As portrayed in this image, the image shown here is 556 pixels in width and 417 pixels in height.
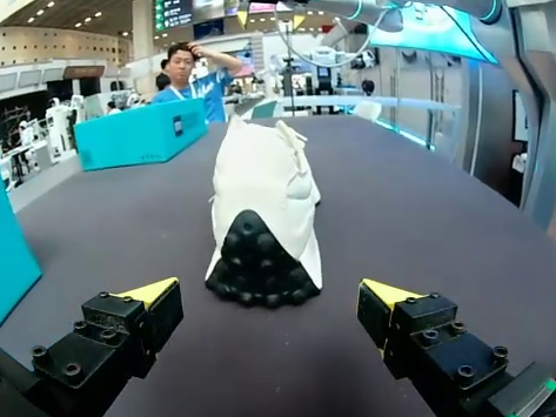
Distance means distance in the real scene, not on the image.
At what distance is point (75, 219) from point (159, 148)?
0.284 meters

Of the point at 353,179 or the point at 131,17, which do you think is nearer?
the point at 353,179

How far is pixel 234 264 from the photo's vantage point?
155 millimetres

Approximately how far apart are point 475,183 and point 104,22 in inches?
322.71

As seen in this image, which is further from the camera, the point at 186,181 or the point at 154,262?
the point at 186,181

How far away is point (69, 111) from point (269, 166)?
6496 mm

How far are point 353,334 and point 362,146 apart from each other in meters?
0.516

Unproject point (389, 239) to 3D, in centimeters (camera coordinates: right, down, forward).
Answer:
(11.6, 3.3, 24.1)

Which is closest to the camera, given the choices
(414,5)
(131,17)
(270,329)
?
(270,329)

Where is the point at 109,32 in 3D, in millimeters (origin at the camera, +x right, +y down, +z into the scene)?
(-4729, -4851, 4436)

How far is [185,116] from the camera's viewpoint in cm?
64.5

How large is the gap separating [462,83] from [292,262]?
7.077 feet

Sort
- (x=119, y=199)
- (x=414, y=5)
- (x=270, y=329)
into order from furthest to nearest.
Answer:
(x=414, y=5) > (x=119, y=199) > (x=270, y=329)

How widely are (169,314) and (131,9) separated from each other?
26.066 feet

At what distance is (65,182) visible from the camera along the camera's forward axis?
479mm

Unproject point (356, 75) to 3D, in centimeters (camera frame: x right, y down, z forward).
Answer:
(170.5, -278.7, 455.9)

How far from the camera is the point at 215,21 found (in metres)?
4.921

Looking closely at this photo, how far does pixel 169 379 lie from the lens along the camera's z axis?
0.383 feet

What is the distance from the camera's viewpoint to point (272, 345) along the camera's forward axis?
0.476ft

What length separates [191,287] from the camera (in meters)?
0.195

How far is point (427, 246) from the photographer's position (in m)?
0.221

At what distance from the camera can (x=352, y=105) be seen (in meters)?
2.208

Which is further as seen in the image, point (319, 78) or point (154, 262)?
point (319, 78)
